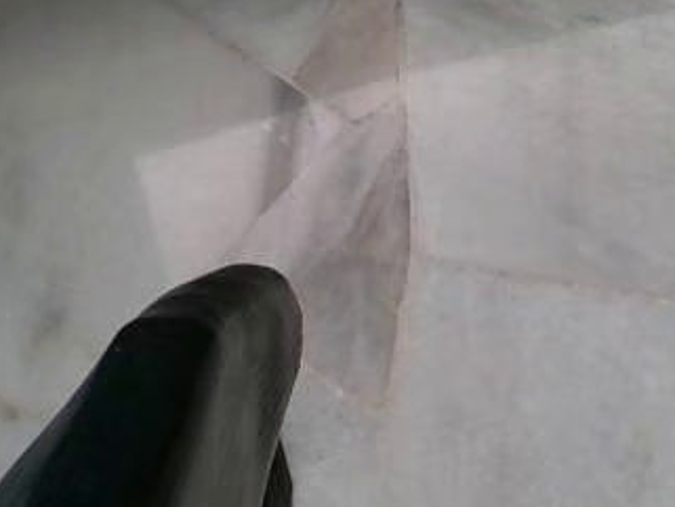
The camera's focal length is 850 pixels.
Q: What depth does the camera see pixel (488, 455) at? Round it.
A: around 64 cm
Q: How far away from the viewer does pixel (430, 394) sit? Round it.
A: around 64 cm
Q: Guess how far pixel (339, 217) is from the lens. Round it.
A: around 65 cm
Q: Quick one: depth of pixel (192, 80)? Round it.
A: around 65 cm
